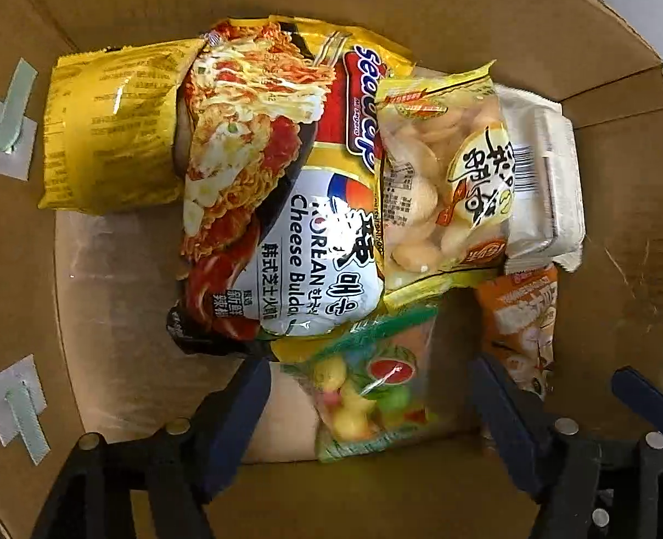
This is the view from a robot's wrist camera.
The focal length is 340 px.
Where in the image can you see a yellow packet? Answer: 104,136
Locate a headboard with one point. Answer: I don't see the headboard anywhere in the frame.
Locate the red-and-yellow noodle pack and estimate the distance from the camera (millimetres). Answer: 269,181, 119 millimetres
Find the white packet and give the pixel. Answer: 543,181
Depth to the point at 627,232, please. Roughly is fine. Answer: The point at 627,232 appears at a camera distance of 144 millimetres.
